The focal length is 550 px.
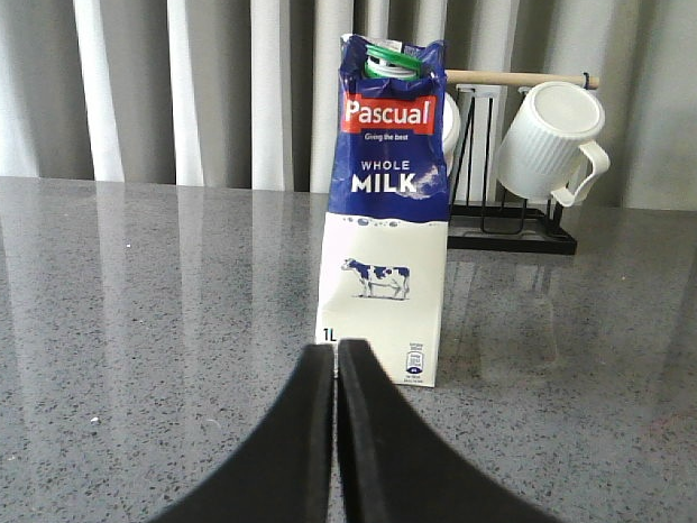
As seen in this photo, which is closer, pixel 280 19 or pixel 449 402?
pixel 449 402

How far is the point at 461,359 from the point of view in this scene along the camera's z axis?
368mm

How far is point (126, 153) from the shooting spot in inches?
29.61

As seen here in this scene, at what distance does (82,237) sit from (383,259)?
0.386m

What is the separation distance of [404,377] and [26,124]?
2.198 feet

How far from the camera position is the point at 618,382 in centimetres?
35.4

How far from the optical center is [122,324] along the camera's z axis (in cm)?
39.4

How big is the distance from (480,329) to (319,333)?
14.2cm

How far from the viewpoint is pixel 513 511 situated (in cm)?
6.3

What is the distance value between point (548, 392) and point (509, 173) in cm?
28.2

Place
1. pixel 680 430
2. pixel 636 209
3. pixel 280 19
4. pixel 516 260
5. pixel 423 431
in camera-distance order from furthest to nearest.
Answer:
1. pixel 636 209
2. pixel 280 19
3. pixel 516 260
4. pixel 680 430
5. pixel 423 431

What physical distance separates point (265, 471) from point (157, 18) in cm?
77.5

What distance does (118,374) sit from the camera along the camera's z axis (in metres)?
0.339

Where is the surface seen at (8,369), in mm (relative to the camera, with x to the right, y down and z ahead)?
(-206, 65, 339)

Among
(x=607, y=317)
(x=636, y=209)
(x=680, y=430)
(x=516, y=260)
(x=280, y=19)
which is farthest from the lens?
(x=636, y=209)

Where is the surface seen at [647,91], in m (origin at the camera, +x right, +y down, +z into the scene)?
(0.386, -0.220, 0.710)

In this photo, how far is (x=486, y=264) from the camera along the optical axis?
0.535 metres

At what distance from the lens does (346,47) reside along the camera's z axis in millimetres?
298

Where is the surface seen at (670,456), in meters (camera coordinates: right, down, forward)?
(0.167, 0.101, 0.292)

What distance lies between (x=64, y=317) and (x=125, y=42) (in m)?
0.446

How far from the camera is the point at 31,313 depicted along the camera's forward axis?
15.92 inches

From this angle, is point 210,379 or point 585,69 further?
point 585,69

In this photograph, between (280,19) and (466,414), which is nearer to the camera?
(466,414)
